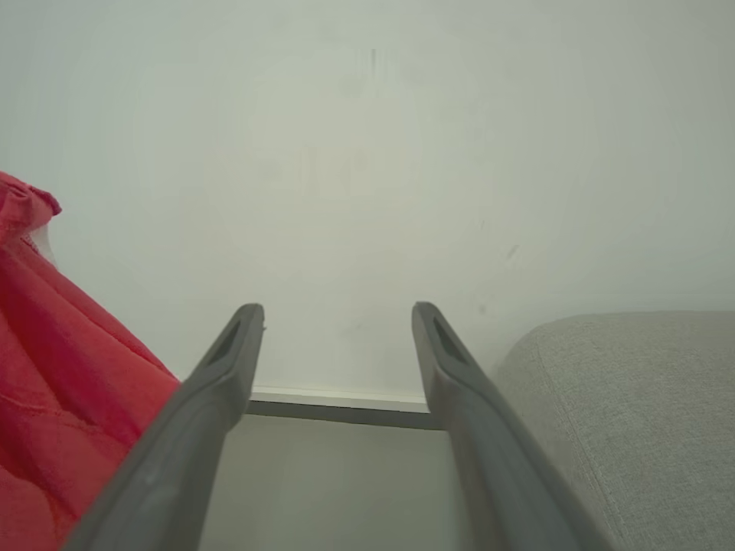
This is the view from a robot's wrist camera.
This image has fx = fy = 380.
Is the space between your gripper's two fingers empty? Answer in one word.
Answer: Yes
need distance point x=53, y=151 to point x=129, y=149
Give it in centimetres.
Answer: 13.3cm
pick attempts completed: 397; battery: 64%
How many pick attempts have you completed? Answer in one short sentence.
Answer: I have completed 397 pick attempts.
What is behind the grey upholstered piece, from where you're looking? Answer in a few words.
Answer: a pale wall
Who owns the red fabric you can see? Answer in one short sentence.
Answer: I can't tell who owns it from the photo.
